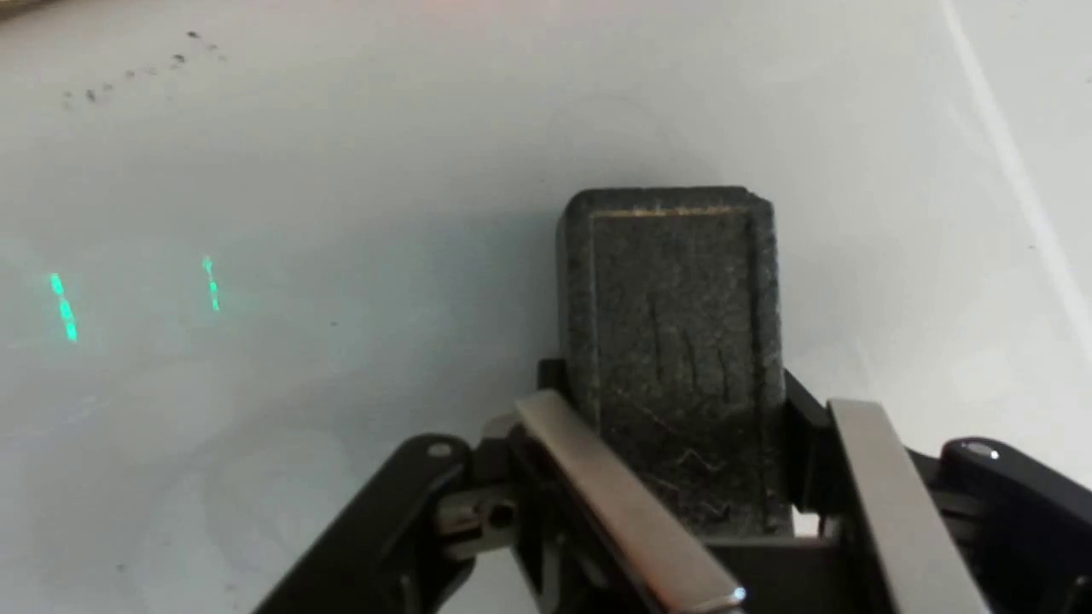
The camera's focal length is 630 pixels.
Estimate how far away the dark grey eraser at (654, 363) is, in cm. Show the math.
Real span ≈ 4.9 cm
Edges: (565, 368), (782, 358)
Span in pixels = sqrt((782 - 565)^2 + (368 - 358)^2) = 217 px
Distance = focal length * real span / span in pixels = 630 * 4.9 / 217 = 14.2 cm
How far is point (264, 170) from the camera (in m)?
0.177
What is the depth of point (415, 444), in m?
0.114
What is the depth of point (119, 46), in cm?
17.8
